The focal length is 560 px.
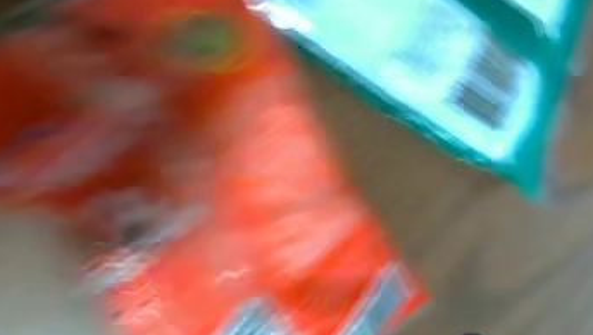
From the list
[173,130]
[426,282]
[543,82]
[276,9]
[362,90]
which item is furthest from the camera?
[543,82]

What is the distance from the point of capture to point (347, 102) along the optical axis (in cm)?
23.0

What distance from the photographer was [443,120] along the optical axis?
239mm

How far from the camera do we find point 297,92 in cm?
21.7

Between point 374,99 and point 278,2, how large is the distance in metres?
0.057

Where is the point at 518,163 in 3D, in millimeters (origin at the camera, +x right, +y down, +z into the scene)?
(97, -2, 265)

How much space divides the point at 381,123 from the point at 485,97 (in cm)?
4.7

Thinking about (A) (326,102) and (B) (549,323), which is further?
(B) (549,323)

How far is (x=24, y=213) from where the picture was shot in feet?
0.526

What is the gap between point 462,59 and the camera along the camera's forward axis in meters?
0.242

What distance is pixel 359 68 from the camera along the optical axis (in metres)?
0.217

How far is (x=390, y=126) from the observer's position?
242 mm

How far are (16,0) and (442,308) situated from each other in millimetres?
208

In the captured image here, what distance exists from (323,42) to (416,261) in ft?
0.337

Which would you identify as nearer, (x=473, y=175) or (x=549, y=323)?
(x=473, y=175)

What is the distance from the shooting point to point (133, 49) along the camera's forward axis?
0.502ft

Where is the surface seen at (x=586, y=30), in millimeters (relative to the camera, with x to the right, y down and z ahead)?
(153, -73, 320)

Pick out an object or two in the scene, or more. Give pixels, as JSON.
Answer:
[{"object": "blurred red packet", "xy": [199, 201]}]
